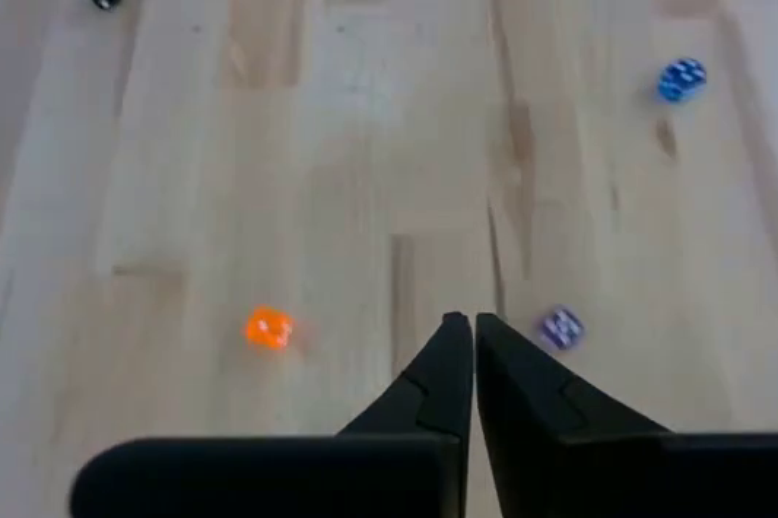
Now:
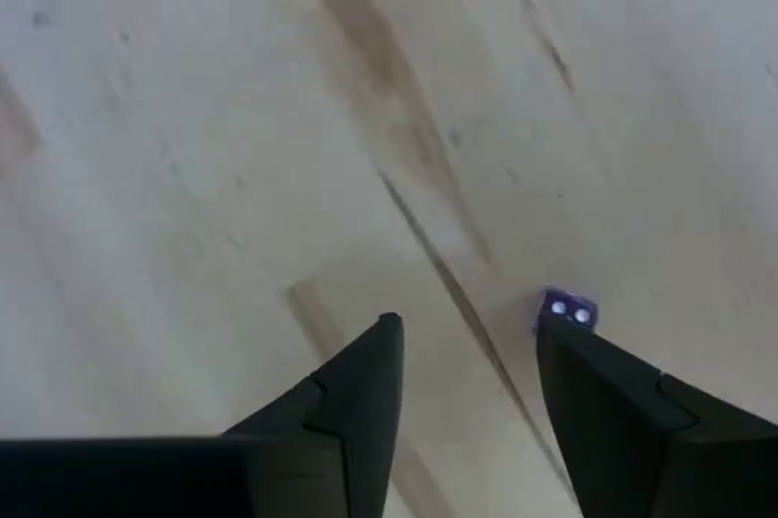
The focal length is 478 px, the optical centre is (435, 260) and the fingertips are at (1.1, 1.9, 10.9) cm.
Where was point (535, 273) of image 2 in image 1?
[553, 293]
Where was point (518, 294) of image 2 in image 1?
[537, 309]
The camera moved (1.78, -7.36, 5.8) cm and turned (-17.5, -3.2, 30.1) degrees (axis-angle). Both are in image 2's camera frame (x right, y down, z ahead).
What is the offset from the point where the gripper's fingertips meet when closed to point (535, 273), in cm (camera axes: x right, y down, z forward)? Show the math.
In image 1: (553, 293)
Lens distortion: small
With the camera's turn undone = (553, 293) rotated by (17.5, 3.2, -30.1) degrees = (548, 75)
Disparity in y = 75 - 273 = -198 px
Pixels from centre = 75 - 260 = -185 px
Depth = (focal length · move down - pixels from centre · move ahead) / disparity = (478 · (-7.36) - (-185) · 5.8) / (-198) = (-3518.08 - (-1073)) / (-198) = -2445.08 / (-198) = 12.3 cm
Right of the camera = (x - centre x) · depth / focal length = (535 - 435) · 12.3 / 478 = 2.6 cm
Down from the camera = (y - centre y) · depth / focal length = (273 - 260) · 12.3 / 478 = 0.3 cm
Offset = (right, down, depth) - fingertips = (2.6, 0.3, 12.3) - (1.1, 1.9, 10.9) = (1.5, -1.6, 1.4) cm
Between the fingers? no
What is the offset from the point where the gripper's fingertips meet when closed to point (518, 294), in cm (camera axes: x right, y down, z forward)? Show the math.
In image 1: (537, 309)
Lens distortion: small
With the camera's turn undone = (537, 309) rotated by (17.5, 3.2, -30.1) degrees = (541, 99)
Disparity in y = 99 - 294 = -195 px
Pixels from centre = 99 - 260 = -161 px
Depth = (focal length · move down - pixels from centre · move ahead) / disparity = (478 · (-7.36) - (-161) · 5.8) / (-195) = (-3518.08 - (-933.8)) / (-195) = -2584.28 / (-195) = 13.3 cm
Right of the camera = (x - centre x) · depth / focal length = (518 - 435) · 13.3 / 478 = 2.3 cm
Down from the camera = (y - centre y) · depth / focal length = (294 - 260) · 13.3 / 478 = 0.9 cm
Offset = (right, down, depth) - fingertips = (2.3, 0.9, 13.3) - (1.1, 1.9, 10.9) = (1.2, -1.0, 2.4) cm
Between the fingers? no
